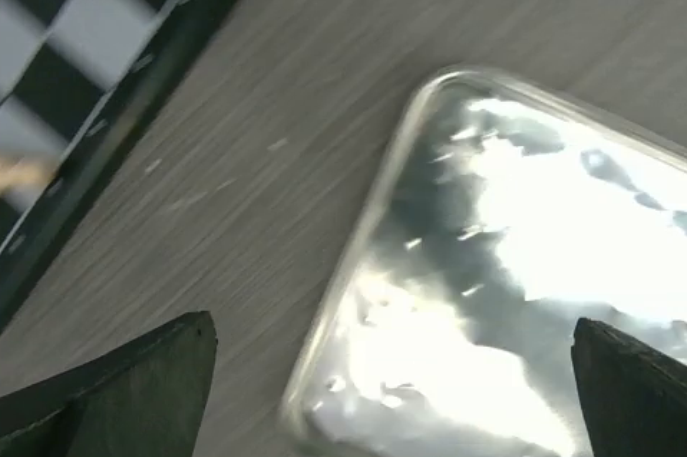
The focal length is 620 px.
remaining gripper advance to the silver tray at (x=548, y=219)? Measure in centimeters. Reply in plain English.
Counting only the direction the gripper points, the silver tray at (x=548, y=219) is ahead of the jaw tips by 9cm.
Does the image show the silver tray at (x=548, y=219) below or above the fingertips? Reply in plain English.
The silver tray at (x=548, y=219) appears above the fingertips in the image.
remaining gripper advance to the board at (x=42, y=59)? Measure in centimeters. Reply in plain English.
Counting only the direction the gripper points, the board at (x=42, y=59) is ahead of the jaw tips by 13cm.
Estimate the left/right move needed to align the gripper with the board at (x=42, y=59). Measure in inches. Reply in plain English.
The left/right gap between the gripper fingers and the board at (x=42, y=59) measures 5in to the left.
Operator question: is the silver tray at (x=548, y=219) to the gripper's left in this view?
no
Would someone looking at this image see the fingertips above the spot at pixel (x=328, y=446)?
Yes.
